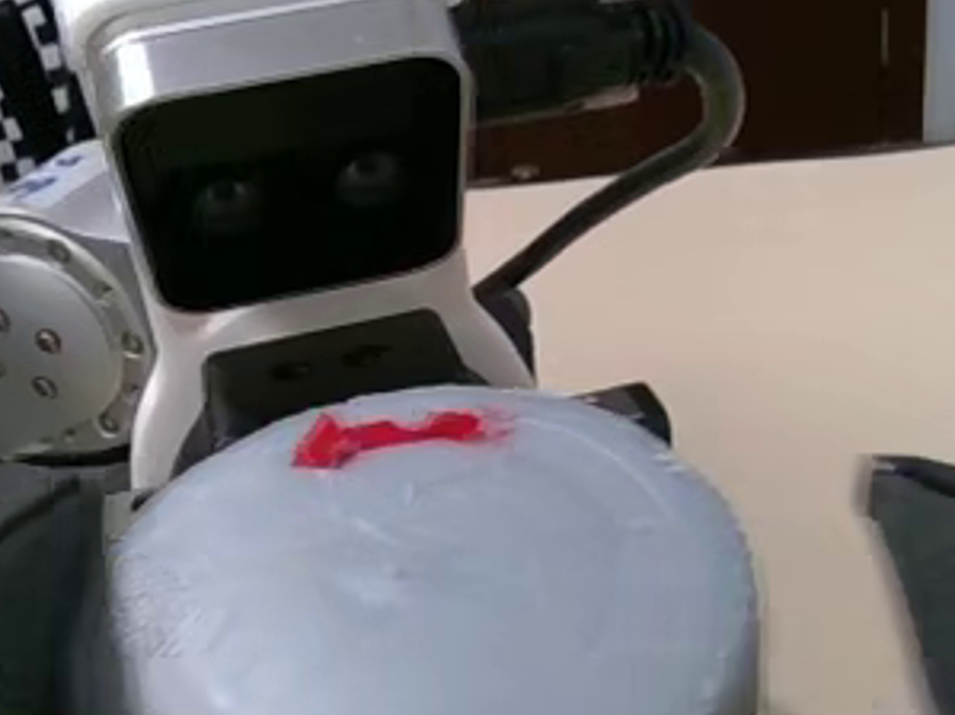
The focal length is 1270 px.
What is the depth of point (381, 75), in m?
0.140
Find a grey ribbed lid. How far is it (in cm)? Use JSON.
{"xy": [423, 697], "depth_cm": 8.1}
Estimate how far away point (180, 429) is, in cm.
18.7
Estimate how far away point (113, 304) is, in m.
0.260
